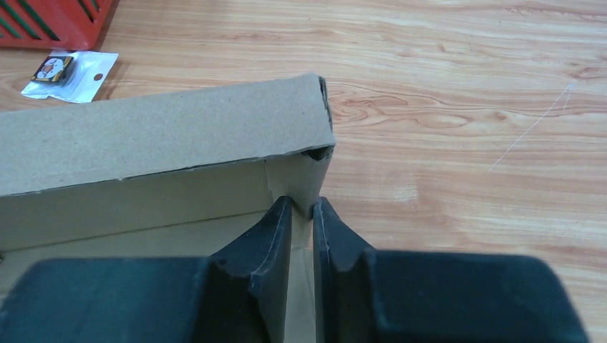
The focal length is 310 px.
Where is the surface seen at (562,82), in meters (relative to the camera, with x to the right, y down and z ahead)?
(0.239, -0.080, 0.277)

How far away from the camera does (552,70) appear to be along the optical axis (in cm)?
28.3

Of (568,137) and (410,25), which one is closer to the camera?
(568,137)

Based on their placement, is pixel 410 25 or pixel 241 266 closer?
pixel 241 266

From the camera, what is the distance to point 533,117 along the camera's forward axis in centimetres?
25.9

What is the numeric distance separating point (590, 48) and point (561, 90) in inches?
2.76

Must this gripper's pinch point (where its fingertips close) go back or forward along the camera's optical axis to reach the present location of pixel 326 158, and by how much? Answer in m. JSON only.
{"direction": "back", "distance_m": 0.040}

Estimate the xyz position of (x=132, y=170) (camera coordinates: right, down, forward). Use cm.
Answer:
(-5.5, 0.0, 10.0)

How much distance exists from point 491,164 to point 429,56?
11.4 centimetres

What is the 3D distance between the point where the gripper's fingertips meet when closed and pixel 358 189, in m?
0.090

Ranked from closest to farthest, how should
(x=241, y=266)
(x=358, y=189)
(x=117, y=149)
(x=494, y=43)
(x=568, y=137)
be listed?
(x=241, y=266) < (x=117, y=149) < (x=358, y=189) < (x=568, y=137) < (x=494, y=43)

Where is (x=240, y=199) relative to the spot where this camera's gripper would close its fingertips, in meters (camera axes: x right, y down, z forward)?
(-0.030, 0.000, 0.039)

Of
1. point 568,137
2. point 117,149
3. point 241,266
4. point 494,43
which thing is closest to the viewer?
point 241,266

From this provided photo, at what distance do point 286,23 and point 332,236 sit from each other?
0.255 meters

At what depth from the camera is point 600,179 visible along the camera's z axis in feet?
0.779

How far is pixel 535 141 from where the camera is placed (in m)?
0.250

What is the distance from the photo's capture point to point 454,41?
0.961 ft

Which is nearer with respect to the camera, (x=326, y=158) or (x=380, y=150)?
(x=326, y=158)

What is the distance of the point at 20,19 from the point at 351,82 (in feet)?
0.843

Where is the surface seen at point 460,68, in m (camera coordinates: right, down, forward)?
(0.146, -0.092, 0.279)

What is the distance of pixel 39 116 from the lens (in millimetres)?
109

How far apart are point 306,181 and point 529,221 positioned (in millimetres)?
193

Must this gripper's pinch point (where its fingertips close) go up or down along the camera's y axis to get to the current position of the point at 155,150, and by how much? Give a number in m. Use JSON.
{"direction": "up", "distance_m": 0.025}

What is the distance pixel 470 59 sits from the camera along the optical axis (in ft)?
0.931

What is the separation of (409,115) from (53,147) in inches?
9.22

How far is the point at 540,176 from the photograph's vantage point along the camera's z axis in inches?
9.29

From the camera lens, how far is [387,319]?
0.100 feet
